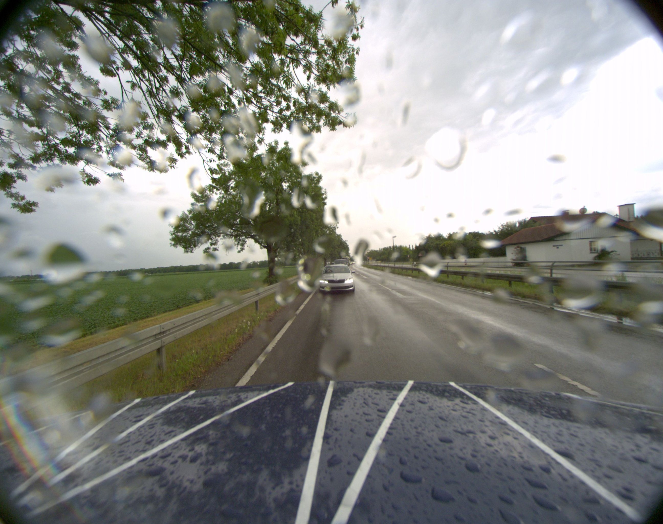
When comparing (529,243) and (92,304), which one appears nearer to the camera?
(92,304)

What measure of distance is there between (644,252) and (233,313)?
148ft

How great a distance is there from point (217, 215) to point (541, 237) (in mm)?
31749

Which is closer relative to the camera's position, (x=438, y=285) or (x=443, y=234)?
(x=438, y=285)

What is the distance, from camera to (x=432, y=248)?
143 feet

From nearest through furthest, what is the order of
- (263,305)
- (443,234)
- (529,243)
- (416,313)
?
(416,313)
(263,305)
(529,243)
(443,234)

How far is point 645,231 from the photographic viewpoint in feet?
84.2

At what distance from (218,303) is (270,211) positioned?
906 centimetres

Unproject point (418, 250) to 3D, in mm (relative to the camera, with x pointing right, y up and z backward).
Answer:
(20617, 3455, -56306)

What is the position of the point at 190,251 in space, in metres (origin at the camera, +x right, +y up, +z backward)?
(-11.09, 1.04, -18.10)

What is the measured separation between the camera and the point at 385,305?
8515 mm

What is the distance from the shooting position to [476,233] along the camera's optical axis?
5762 centimetres

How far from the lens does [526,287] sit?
1049cm

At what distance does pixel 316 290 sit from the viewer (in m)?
13.5

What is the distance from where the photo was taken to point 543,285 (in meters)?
8.32

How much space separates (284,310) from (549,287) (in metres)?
9.22

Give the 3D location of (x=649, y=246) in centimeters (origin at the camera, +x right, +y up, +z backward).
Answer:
(3672, 206, -2696)

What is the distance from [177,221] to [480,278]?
19.0m

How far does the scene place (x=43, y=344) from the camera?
9.11 m

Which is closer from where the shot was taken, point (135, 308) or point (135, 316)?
point (135, 316)

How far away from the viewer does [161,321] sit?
38.5 ft

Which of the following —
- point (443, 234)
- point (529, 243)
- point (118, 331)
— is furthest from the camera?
point (443, 234)

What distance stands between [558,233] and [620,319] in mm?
24400
